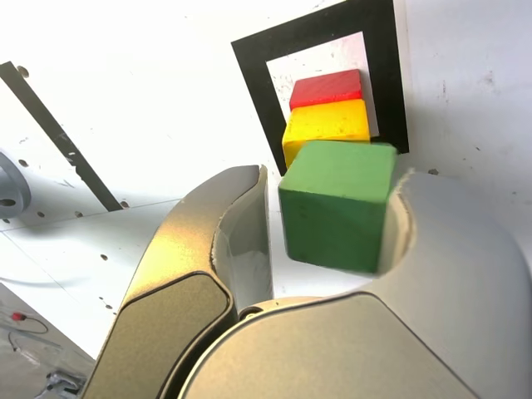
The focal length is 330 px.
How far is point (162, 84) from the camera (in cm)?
23.4
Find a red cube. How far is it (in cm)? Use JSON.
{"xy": [327, 86], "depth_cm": 19.2}
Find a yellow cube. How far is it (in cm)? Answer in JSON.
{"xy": [325, 125], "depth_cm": 16.1}
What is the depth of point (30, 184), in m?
0.329
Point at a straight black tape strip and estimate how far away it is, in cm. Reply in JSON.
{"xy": [57, 137], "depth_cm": 28.3}
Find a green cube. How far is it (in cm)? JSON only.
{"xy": [337, 204], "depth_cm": 10.6}
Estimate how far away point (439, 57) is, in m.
0.191
